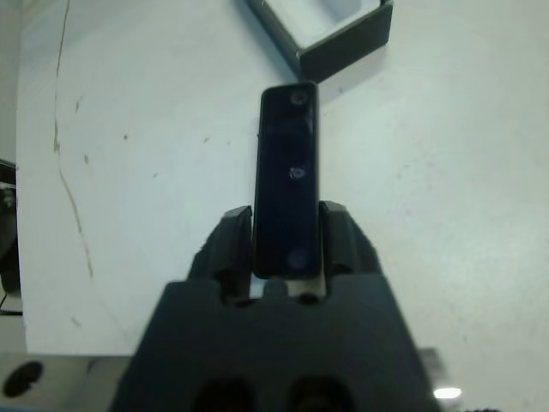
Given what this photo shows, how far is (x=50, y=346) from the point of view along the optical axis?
13.8 centimetres

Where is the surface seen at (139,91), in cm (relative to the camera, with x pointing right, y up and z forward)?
(-9.5, 8.5, 16.7)

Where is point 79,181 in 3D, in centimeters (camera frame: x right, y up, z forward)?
(-13.0, 2.5, 16.2)

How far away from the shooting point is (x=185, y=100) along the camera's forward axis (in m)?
0.154

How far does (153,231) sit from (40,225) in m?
0.090

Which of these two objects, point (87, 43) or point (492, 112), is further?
point (87, 43)

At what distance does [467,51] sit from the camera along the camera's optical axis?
118mm

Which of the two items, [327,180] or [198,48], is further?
[198,48]

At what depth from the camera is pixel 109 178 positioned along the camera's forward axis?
155 millimetres

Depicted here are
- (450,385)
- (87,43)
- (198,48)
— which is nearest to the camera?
(450,385)

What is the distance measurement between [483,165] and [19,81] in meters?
0.347

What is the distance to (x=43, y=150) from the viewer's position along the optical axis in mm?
178

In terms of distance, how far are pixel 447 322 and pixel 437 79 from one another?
108mm

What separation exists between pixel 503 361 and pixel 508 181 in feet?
0.225

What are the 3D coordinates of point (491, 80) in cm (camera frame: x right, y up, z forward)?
(9.4, 6.3, 11.3)

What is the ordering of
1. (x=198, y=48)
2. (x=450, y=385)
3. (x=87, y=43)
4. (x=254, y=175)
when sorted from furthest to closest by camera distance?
(x=87, y=43), (x=198, y=48), (x=254, y=175), (x=450, y=385)

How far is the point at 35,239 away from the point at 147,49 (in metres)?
0.147

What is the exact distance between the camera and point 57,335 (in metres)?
0.139

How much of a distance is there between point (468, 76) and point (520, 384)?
0.127 meters

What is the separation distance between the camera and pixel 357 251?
79mm

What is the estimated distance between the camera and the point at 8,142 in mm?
192

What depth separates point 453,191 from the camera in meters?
0.106

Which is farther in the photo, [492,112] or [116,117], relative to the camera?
[116,117]
